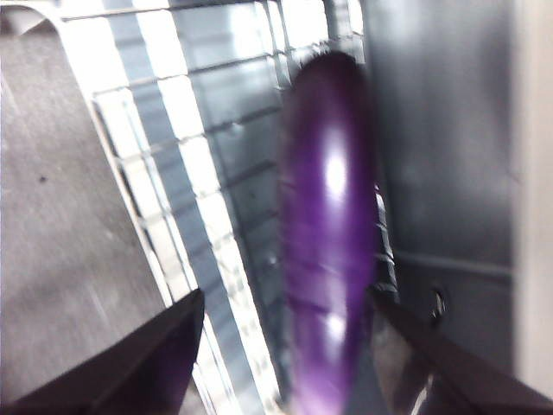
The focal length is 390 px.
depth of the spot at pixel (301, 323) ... 16.6 cm
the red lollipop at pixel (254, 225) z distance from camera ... no red lollipop in this image
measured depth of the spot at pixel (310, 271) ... 15.7 cm
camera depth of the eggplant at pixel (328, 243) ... 15.1 cm
